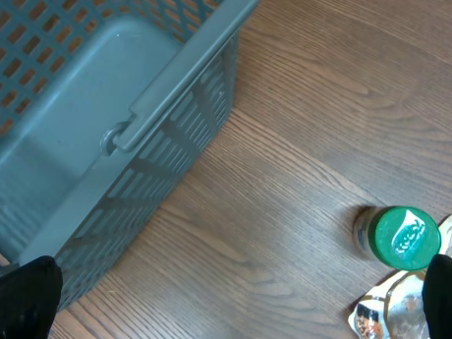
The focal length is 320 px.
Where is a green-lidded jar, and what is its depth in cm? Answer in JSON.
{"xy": [395, 230], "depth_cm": 32.3}
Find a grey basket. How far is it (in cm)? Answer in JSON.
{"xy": [77, 77], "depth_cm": 44.4}
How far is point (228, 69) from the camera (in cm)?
28.7
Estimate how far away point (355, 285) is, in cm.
39.9
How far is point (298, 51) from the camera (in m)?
0.458
